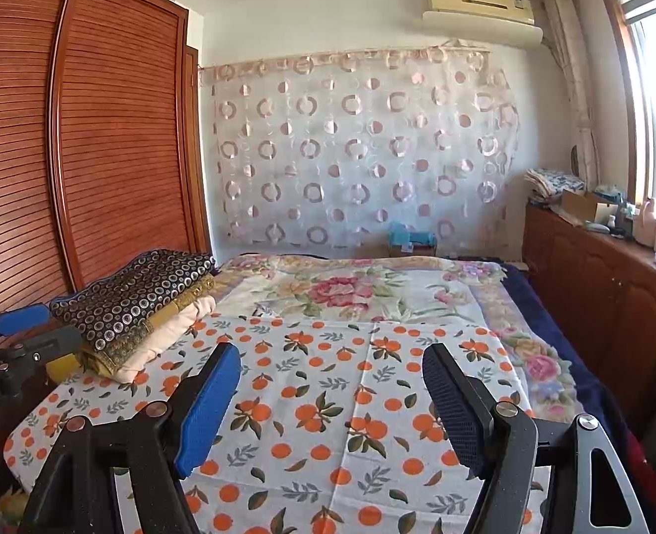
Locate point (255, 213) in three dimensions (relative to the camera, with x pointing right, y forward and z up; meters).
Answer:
(-0.544, 2.226, 0.396)

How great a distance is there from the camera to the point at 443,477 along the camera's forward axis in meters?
0.23

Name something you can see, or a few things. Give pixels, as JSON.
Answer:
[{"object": "wooden bench", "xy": [632, 277]}]

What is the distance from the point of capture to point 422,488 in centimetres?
21.6

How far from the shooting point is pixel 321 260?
1.55 m

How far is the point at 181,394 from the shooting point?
0.08 m

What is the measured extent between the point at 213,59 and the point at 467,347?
2507 mm

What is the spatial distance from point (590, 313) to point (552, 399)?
0.87 meters

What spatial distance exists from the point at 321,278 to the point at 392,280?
307mm

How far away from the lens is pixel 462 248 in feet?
6.51

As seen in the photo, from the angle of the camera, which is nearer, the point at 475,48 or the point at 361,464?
the point at 361,464

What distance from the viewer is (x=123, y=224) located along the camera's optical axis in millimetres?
919

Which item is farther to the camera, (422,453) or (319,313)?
(319,313)

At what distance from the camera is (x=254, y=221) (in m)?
2.25

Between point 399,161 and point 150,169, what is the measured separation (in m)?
1.51

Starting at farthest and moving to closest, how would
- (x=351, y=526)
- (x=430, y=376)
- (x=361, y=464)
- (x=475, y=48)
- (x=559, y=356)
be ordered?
(x=475, y=48) > (x=559, y=356) > (x=361, y=464) > (x=351, y=526) > (x=430, y=376)

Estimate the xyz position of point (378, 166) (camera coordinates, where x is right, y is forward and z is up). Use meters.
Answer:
(0.336, 1.964, 0.669)

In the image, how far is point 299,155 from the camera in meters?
2.02
